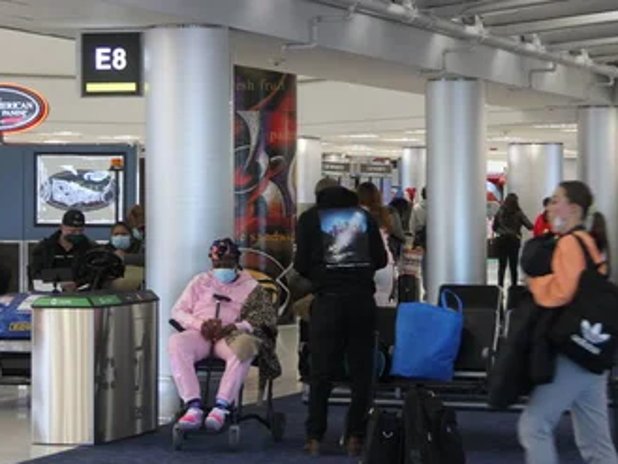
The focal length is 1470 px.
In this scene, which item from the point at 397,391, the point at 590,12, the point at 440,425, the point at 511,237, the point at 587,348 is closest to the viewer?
the point at 587,348

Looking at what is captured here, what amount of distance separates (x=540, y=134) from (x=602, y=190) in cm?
1641

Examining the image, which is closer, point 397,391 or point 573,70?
point 397,391

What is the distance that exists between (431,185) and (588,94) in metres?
4.63

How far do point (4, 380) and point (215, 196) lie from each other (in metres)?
2.11

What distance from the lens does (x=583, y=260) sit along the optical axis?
20.5 ft

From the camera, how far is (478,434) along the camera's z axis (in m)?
9.68

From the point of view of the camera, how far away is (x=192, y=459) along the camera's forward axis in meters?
8.77

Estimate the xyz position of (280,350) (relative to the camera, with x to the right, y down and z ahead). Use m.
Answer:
(-0.30, 1.24, 15.49)

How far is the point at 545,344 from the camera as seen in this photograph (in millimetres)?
6260

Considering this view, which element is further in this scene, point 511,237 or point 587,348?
point 511,237

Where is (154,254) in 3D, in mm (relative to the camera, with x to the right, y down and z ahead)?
(-1186, 173, 11343)

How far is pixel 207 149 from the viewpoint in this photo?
36.8ft

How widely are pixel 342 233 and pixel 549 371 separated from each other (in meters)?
2.73

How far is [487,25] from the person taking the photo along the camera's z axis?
15.4m

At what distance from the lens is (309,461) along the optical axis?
870cm

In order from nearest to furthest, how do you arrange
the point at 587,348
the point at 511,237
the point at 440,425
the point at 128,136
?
the point at 587,348 → the point at 440,425 → the point at 511,237 → the point at 128,136

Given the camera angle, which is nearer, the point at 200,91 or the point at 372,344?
the point at 372,344

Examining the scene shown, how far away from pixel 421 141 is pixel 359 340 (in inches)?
1314

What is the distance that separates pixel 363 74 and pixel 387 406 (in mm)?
6825

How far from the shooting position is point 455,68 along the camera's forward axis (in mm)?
15569

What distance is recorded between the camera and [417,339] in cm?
902

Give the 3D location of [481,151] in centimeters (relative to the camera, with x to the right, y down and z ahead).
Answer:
(192, -90, 1626)
